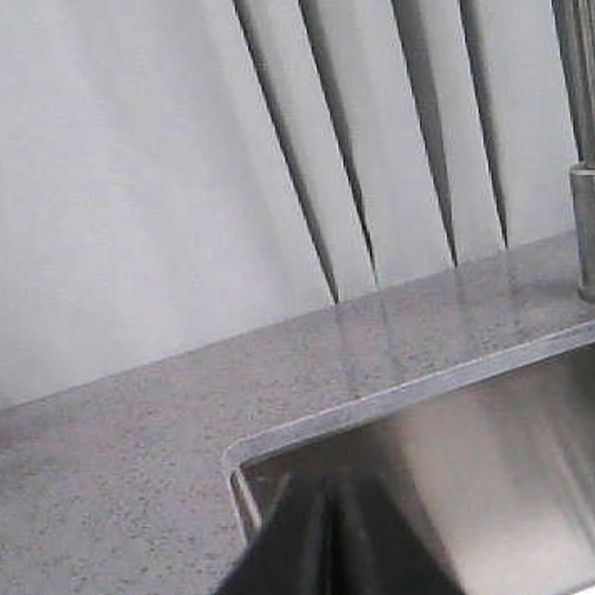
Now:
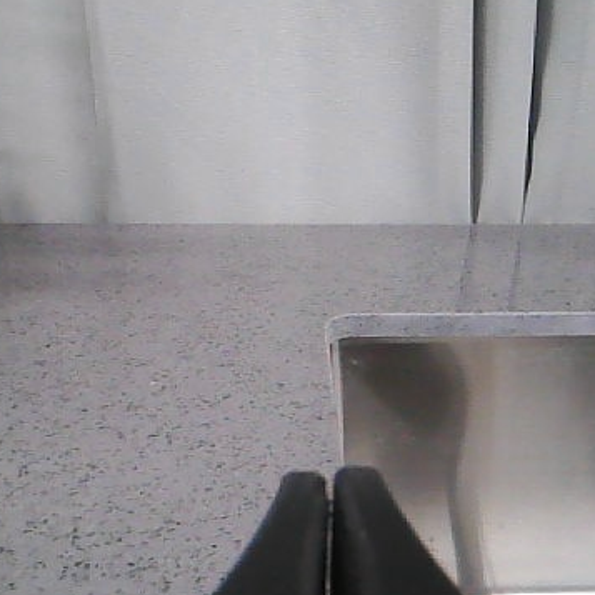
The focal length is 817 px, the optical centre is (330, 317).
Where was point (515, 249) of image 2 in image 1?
[377, 320]
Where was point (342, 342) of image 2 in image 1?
[243, 466]
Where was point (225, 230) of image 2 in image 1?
[110, 383]
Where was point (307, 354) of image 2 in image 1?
[211, 496]
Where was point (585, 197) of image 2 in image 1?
[426, 250]
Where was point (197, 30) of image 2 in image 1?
[25, 214]
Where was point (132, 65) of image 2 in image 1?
out of view
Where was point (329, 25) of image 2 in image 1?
[147, 173]
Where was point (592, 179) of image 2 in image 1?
[426, 233]
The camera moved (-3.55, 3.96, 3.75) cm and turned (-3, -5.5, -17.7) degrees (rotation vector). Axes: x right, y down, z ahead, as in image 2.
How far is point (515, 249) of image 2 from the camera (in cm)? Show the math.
Match in image 1: (377, 320)
Lens distortion: small
With the camera's turn undone = (377, 320) rotated by (3, 5.5, 17.7) degrees = (459, 304)
Disparity in x = 459 - 515 = -56 px
Pixels from centre = 459 - 330 = 129 px
Depth = (focal length * move right - pixels from centre * move ahead) / disparity = (817 * (-3.55) - 129 * 3.75) / (-56) = (-2900.35 - 483.75) / (-56) = -3384.1 / (-56) = 60.4 cm
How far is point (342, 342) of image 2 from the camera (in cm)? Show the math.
Match in image 1: (243, 466)
Lens distortion: small
With the camera's turn undone = (243, 466) rotated by (3, 5.5, 17.7) degrees = (287, 401)
Disparity in y = 401 - 342 = 59 px
Pixels from centre = 401 - 317 = 84 px
Depth = (focal length * move down - pixels from centre * move ahead) / disparity = (817 * 3.96 - 84 * 3.75) / 59 = (3235.32 - 315) / 59 = 2920.32 / 59 = 49.5 cm
